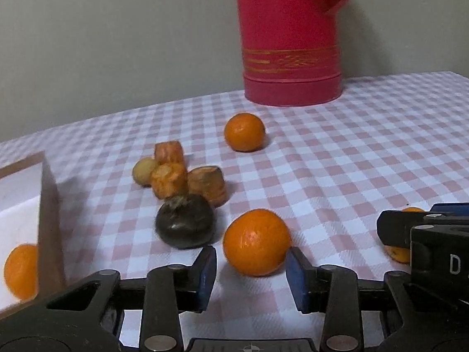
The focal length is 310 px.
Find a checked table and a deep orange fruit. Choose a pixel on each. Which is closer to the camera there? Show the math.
Checked table: pixel (396, 150), depth ≈ 28.8 cm
Deep orange fruit: pixel (256, 242), depth ≈ 15.1 cm
Compare the depths: 15.1 < 28.8
Closer: deep orange fruit
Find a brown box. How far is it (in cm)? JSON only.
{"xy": [44, 219], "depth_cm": 18.1}
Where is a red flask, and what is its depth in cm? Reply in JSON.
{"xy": [288, 0], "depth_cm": 34.8}
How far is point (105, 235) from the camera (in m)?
0.22
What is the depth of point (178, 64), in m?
0.50
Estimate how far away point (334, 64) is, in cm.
41.2
